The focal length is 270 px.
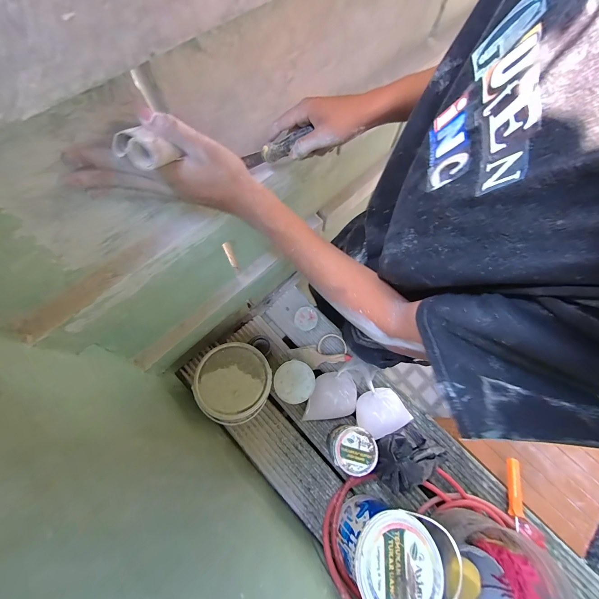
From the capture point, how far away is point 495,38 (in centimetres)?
19.9

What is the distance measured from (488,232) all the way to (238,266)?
1.883 feet

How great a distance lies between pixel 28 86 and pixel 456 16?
33.31 inches

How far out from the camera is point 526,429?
19.7cm

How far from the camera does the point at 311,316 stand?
2.812ft

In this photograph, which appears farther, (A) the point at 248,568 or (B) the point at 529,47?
(A) the point at 248,568

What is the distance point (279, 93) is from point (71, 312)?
42.5 cm

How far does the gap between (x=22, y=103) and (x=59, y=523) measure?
0.32 metres

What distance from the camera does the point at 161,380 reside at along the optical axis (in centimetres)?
64.1

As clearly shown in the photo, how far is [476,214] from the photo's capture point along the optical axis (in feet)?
0.66

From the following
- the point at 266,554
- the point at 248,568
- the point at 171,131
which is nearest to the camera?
the point at 171,131

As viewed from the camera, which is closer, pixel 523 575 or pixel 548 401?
pixel 548 401

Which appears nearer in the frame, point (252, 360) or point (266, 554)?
point (266, 554)

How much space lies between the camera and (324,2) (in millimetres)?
357

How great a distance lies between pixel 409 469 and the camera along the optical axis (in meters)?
0.67

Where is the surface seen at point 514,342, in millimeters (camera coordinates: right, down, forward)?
(147, 29, 184)

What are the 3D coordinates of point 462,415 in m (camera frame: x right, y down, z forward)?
(0.147, 0.105, 0.243)

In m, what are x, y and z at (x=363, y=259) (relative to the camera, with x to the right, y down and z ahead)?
(0.118, -0.075, 0.498)

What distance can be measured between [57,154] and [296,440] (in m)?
0.81

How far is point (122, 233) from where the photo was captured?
36.8cm

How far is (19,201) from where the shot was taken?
0.851 ft

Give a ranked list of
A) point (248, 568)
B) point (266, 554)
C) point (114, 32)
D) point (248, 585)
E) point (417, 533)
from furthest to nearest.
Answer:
1. point (417, 533)
2. point (266, 554)
3. point (248, 568)
4. point (248, 585)
5. point (114, 32)

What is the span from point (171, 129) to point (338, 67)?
35.0 cm
